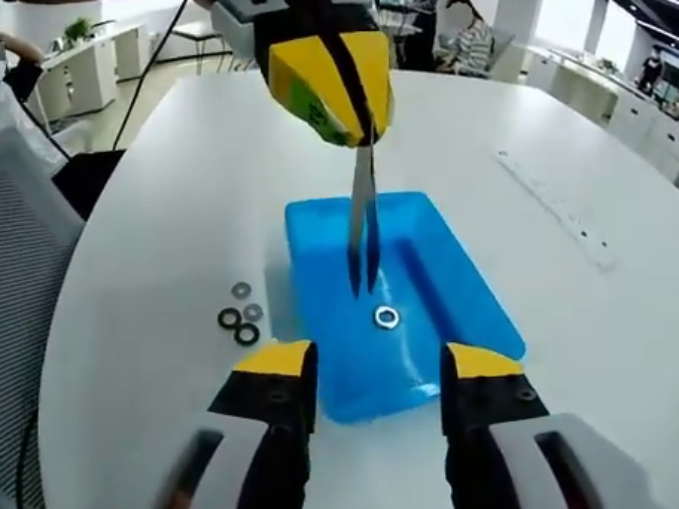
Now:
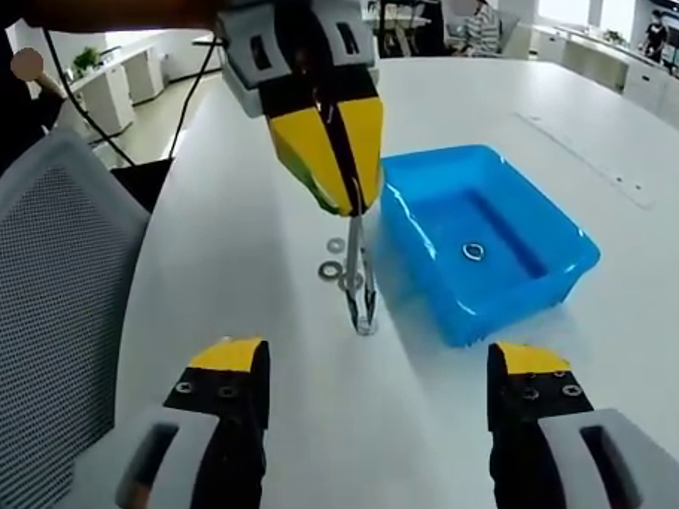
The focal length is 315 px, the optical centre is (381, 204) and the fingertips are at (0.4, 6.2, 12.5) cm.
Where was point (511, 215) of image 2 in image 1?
[438, 277]
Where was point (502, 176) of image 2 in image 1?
[434, 231]
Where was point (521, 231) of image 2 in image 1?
[447, 298]
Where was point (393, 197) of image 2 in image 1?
[296, 249]
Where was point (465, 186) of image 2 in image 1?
[395, 236]
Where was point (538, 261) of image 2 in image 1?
[459, 336]
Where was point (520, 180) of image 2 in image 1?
[451, 240]
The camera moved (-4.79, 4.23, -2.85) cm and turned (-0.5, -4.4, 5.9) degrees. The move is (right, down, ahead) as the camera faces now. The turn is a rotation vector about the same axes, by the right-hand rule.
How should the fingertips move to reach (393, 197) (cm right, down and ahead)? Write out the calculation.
Match in image 1: (296, 249)
Lens distortion: small
Corrected for the turn = (296, 249) rotated by (0.5, 4.4, -5.9) degrees = (326, 253)
Disparity in x = 326 - 393 = -67 px
Pixels from centre = 326 - 381 = -55 px
Depth = (focal length · move right - pixels from centre · move ahead) / disparity = (315 · (-4.79) - (-55) · (-2.85)) / (-67) = (-1508.85 - 156.75) / (-67) = -1665.6 / (-67) = 24.9 cm
Right of the camera = (x - centre x) · depth / focal length = (393 - 381) · 24.9 / 315 = 0.9 cm
Down from the camera = (y - centre y) · depth / focal length = (197 - 204) · 24.9 / 315 = -0.6 cm
From the fingertips = (right, down, depth) - fingertips = (0.9, -0.6, 24.9) - (0.4, 6.2, 12.5) = (0.5, -6.8, 12.4) cm
Is that point where the fingertips would close? no
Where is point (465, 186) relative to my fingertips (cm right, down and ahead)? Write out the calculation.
Match in image 1: (395, 236)
Lens distortion: small
Corrected for the turn = (395, 236) rotated by (0.5, 4.4, -5.9) degrees = (422, 231)
Disparity in y = 231 - 186 = 45 px
Pixels from centre = 231 - 204 = 27 px
Depth = (focal length · move down - pixels from centre · move ahead) / disparity = (315 · 4.23 - 27 · (-2.85)) / 45 = (1332.45 - (-76.95)) / 45 = 1409.4 / 45 = 31.3 cm
Right of the camera ≈ 8.5 cm
Down from the camera ≈ -1.8 cm
From the fingertips = (right, down, depth) - fingertips = (8.5, -1.8, 31.3) - (0.4, 6.2, 12.5) = (8.1, -8.0, 18.8) cm
Is that point where the fingertips would close? no
